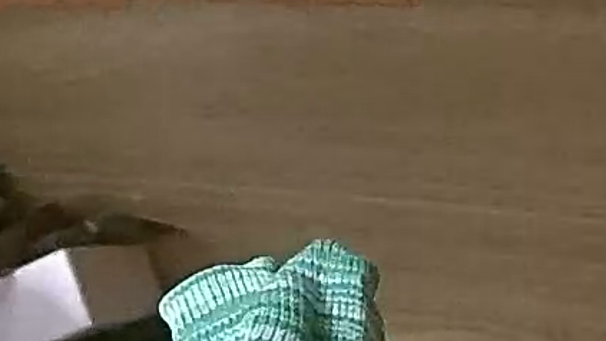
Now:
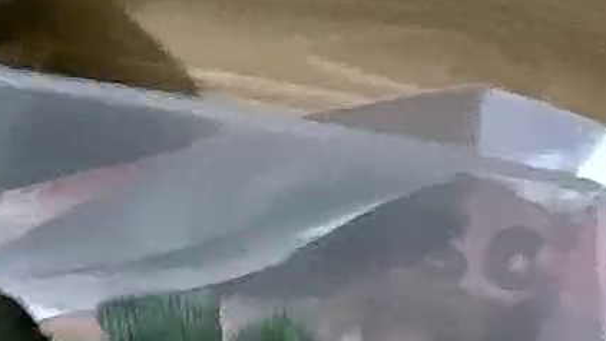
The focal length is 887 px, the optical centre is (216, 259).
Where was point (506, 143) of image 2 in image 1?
out of view
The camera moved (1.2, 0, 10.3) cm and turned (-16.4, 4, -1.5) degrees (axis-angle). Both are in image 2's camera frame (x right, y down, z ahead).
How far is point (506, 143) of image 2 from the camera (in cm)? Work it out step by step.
Same point in image 1: out of view, so can't triangulate
Depth by eye ≈ 26.3 cm
